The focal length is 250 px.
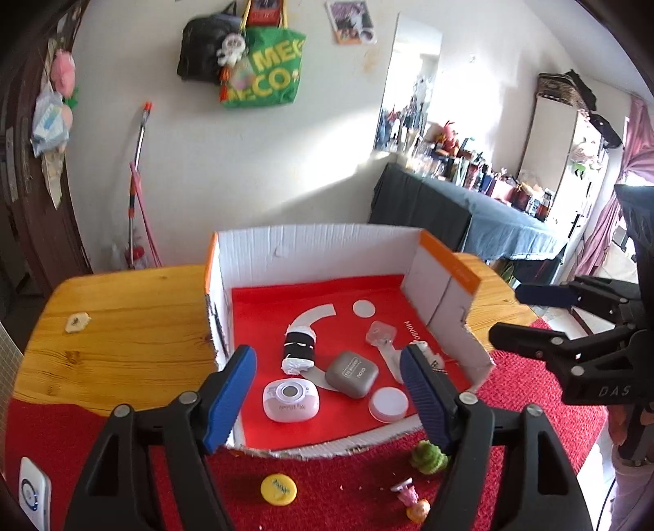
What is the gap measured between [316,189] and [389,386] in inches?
46.13

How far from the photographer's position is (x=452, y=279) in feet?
0.958

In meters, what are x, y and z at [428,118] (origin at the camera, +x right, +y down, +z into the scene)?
(0.606, -0.984, 1.184)

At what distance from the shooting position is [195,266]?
383 millimetres

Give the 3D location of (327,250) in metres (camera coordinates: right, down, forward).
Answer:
(0.000, -0.041, 0.324)

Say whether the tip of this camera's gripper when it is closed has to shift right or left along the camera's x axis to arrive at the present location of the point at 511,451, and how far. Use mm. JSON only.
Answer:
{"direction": "right", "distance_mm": 60}

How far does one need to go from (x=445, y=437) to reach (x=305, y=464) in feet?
0.565

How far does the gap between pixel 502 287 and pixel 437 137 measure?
1.206 metres

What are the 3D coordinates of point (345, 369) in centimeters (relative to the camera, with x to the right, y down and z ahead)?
(1.8, 8.7, 24.2)

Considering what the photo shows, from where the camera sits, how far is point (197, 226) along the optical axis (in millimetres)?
1127

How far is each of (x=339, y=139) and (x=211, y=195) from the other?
69.0cm

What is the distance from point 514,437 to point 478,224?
939 millimetres

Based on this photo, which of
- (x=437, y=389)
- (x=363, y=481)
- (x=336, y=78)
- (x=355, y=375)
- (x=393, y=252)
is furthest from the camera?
(x=336, y=78)

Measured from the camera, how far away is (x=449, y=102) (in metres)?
1.143

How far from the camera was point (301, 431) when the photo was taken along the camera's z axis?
0.664ft

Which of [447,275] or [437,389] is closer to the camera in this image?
[437,389]

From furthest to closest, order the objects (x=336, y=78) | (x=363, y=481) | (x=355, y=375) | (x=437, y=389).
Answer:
1. (x=336, y=78)
2. (x=355, y=375)
3. (x=363, y=481)
4. (x=437, y=389)

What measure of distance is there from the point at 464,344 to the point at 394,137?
4.270 feet

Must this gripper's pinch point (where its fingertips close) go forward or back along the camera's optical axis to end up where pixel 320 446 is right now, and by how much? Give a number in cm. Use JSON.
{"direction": "forward", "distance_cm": 5.3}

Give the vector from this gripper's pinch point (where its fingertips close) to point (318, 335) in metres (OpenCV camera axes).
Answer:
(-0.011, 0.029, 0.172)

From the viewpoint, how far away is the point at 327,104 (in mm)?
1003

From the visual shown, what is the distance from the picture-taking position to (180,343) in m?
0.263

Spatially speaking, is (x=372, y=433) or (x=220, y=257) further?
(x=220, y=257)

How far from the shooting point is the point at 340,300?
0.353 metres

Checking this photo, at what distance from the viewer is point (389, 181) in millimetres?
1226

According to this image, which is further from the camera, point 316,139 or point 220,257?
point 316,139

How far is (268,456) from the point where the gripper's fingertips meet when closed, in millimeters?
103
